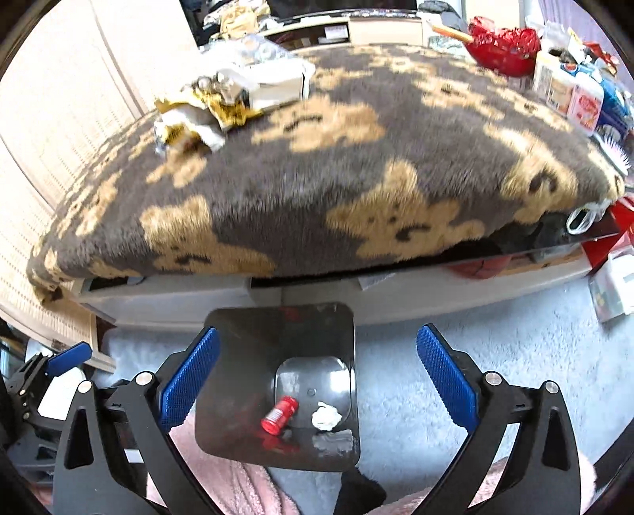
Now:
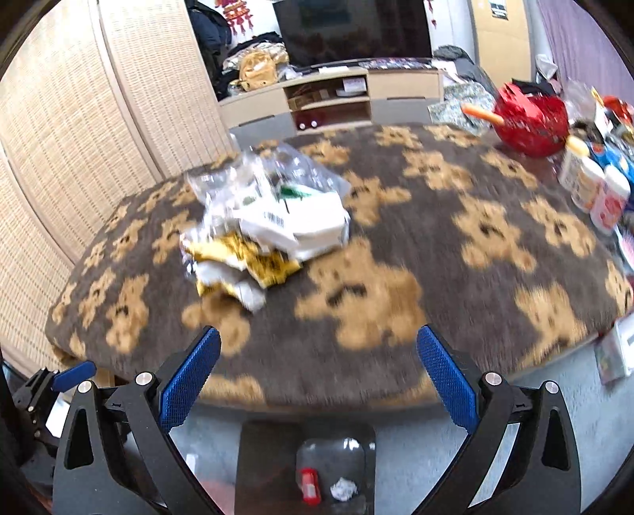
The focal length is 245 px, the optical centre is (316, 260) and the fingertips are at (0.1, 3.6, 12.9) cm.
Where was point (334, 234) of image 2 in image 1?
[294, 86]
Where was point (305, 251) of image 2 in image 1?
[266, 100]
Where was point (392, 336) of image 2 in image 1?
[347, 140]
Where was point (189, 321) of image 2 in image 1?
[152, 179]
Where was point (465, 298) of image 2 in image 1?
[426, 120]
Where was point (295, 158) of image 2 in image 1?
[263, 44]
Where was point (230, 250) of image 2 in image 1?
[196, 97]
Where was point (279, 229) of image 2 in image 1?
[241, 72]
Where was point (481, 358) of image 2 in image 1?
[451, 158]
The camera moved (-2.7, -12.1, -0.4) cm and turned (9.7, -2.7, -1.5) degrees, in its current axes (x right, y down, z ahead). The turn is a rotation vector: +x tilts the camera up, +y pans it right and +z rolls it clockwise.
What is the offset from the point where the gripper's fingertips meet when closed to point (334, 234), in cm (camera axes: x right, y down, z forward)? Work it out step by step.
In image 1: (294, 86)
Lens distortion: too large to triangulate
Estimated depth ~ 24.2 cm
Right of the camera = (x - centre x) * depth / focal length = (334 - 316) * 24.2 / 245 = 1.8 cm
Down from the camera = (y - centre y) * depth / focal length = (234 - 260) * 24.2 / 245 = -2.6 cm
From the fingertips = (right, down, depth) - fingertips = (1.8, -2.6, 24.2) - (0.1, 3.6, 12.9) = (1.7, -6.2, 11.3) cm
If I closed now, would that point be between the fingertips? no
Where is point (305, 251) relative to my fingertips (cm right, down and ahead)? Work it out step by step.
In image 1: (266, 100)
Lens distortion: too large to triangulate
Estimated depth ~ 24.3 cm
Right of the camera = (x - centre x) * depth / focal length = (305 - 316) * 24.3 / 245 = -1.1 cm
Down from the camera = (y - centre y) * depth / focal length = (251 - 260) * 24.3 / 245 = -0.9 cm
From the fingertips = (right, down, depth) - fingertips = (-1.1, -0.9, 24.3) - (0.1, 3.6, 12.9) = (-1.2, -4.5, 11.4) cm
If I closed now, would that point be between the fingertips? no
